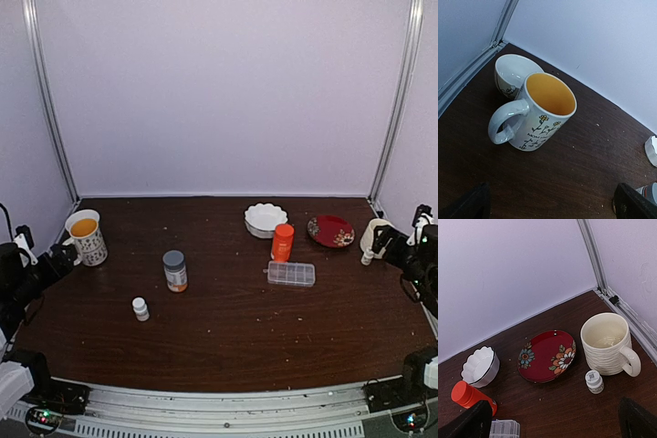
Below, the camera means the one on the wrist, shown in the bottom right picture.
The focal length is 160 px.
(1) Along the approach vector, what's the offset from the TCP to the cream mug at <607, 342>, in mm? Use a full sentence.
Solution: Depth-wise, along the approach, the cream mug at <607, 342> lies in front of the fingers by 216 mm.
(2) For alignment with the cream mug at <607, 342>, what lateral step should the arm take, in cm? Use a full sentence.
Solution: The side offset from the fingertips to the cream mug at <607, 342> works out to 12 cm right.
